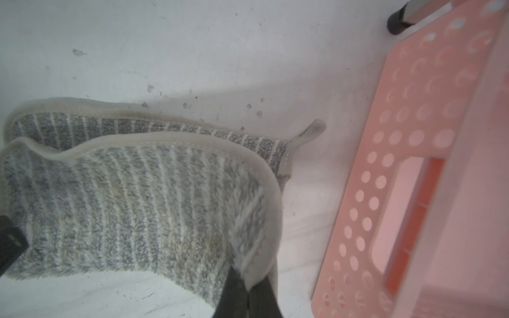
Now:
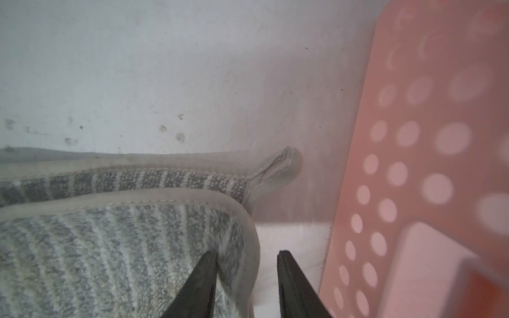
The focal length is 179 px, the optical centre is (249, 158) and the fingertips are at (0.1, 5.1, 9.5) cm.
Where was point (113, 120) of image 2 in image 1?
[217, 96]
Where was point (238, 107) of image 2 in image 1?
[300, 99]
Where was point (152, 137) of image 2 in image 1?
[240, 111]
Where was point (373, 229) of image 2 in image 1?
[378, 175]
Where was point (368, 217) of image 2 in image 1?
[374, 169]
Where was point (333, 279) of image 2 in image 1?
[345, 220]
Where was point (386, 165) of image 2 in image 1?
[388, 134]
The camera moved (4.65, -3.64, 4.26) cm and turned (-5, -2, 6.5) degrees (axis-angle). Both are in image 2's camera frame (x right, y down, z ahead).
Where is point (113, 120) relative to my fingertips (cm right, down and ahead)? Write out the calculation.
In image 1: (217, 96)
Lens distortion: small
With the camera's turn undone = (217, 96) rotated by (5, 2, -6.5) degrees = (215, 82)
Disparity in x = 215 − 113 = 102 px
Pixels from centre = 215 − 249 = -34 px
Depth = (focal length × move right − pixels from centre × move ahead) / disparity = (179 × 4.65 − (-34) × 4.26) / 102 = (832.35 − (-144.84)) / 102 = 977.19 / 102 = 9.6 cm
Right of the camera = (x − centre x) × depth / focal length = (113 − 249) × 9.6 / 179 = -7.3 cm
Down from the camera = (y − centre y) × depth / focal length = (120 − 158) × 9.6 / 179 = -2.0 cm
Offset = (right, down, depth) − fingertips = (-7.3, -2.0, 9.6) − (0.1, 5.1, 9.5) = (-7.4, -7.1, 0.1) cm
Between the fingers? no
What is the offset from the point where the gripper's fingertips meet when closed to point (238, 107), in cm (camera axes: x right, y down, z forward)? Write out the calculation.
In image 1: (300, 99)
Lens distortion: small
With the camera's turn undone = (300, 99) rotated by (5, 2, -6.5) degrees = (300, 74)
Disparity in x = 300 − 238 = 62 px
Pixels from centre = 300 − 249 = 51 px
Depth = (focal length × move right − pixels from centre × move ahead) / disparity = (179 × 4.65 − 51 × 4.26) / 62 = (832.35 − 217.26) / 62 = 615.09 / 62 = 9.9 cm
Right of the camera = (x − centre x) × depth / focal length = (238 − 249) × 9.9 / 179 = -0.6 cm
Down from the camera = (y − centre y) × depth / focal length = (107 − 158) × 9.9 / 179 = -2.8 cm
Offset = (right, down, depth) − fingertips = (-0.6, -2.8, 9.9) − (0.1, 5.1, 9.5) = (-0.7, -7.9, 0.4) cm
Between the fingers? no
